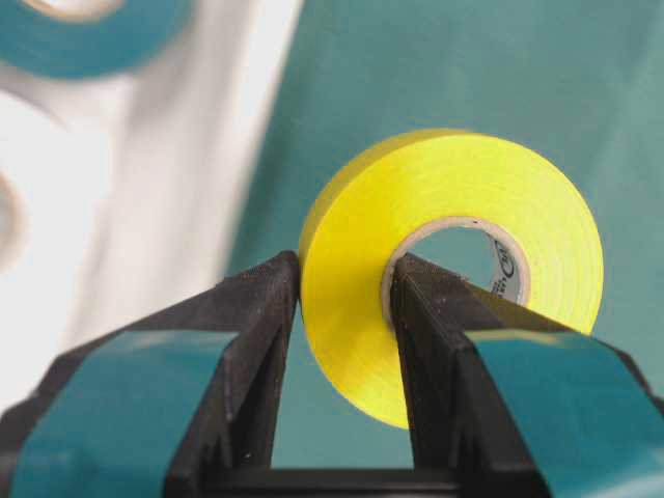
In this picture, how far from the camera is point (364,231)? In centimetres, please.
14.1
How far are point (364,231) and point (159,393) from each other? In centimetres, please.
7.1
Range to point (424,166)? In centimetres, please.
13.8
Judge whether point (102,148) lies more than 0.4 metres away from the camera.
no
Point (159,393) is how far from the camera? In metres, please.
0.079
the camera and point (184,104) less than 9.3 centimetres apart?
no
